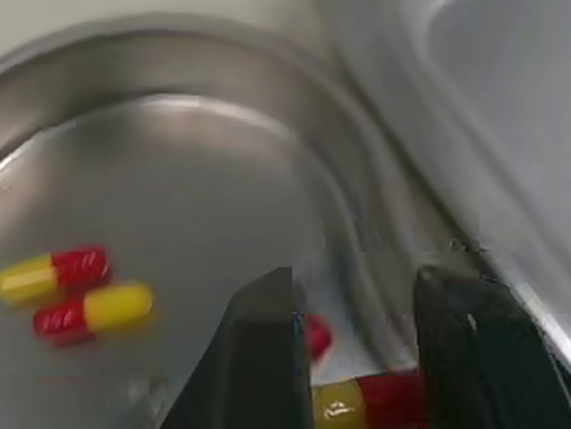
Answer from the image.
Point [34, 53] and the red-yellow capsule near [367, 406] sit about 4.4 inches from each other.
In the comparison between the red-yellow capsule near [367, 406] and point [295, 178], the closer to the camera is the red-yellow capsule near [367, 406].
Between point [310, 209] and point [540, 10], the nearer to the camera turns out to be point [310, 209].
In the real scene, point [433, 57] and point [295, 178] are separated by 2.0 inches, point to point.
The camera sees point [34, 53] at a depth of 6.4 inches.
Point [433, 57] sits 7.4 inches from the camera.
